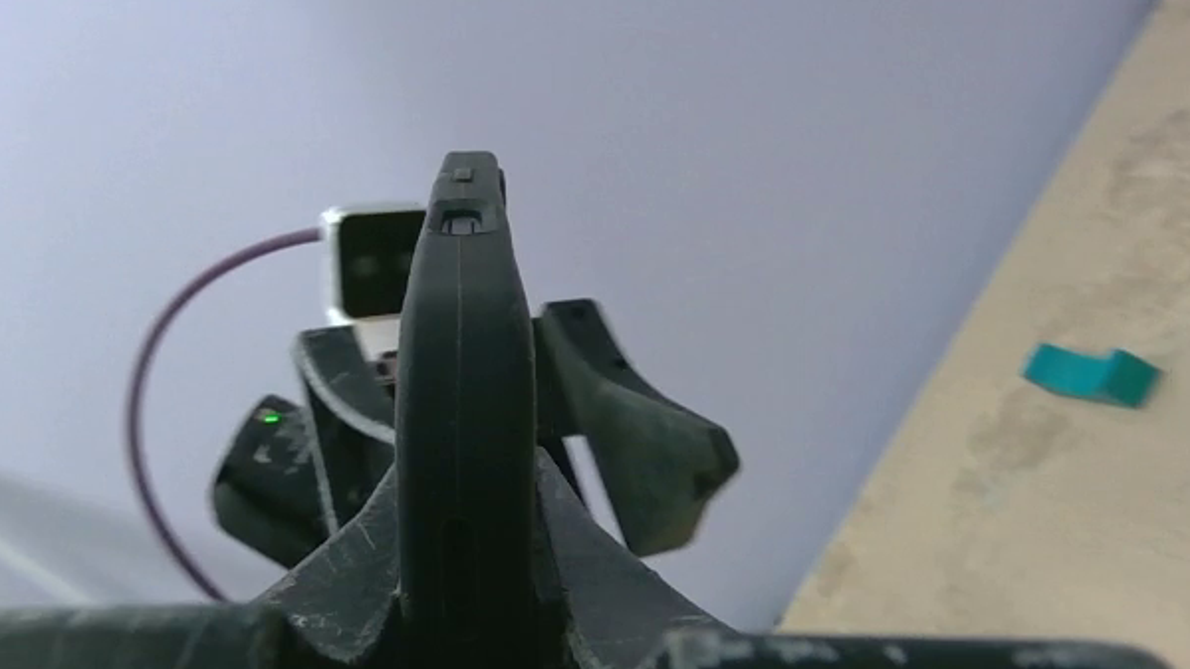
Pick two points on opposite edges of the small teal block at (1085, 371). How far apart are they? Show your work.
Actual size: about 7.3 cm
Endpoints: (1027, 361), (1154, 383)
Apparent size = sqrt((1154 - 1027)^2 + (383 - 361)^2) = 129 px
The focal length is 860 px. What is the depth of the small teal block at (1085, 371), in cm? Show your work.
Depth = focal length * actual size / apparent size = 860 * 7.3 / 129 = 48.7 cm
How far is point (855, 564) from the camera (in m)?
0.652
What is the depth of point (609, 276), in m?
0.764
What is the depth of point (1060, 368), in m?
0.512
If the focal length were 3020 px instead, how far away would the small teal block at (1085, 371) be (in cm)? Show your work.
Depth = focal length * actual size / apparent size = 3020 * 7.3 / 129 = 170.9 cm
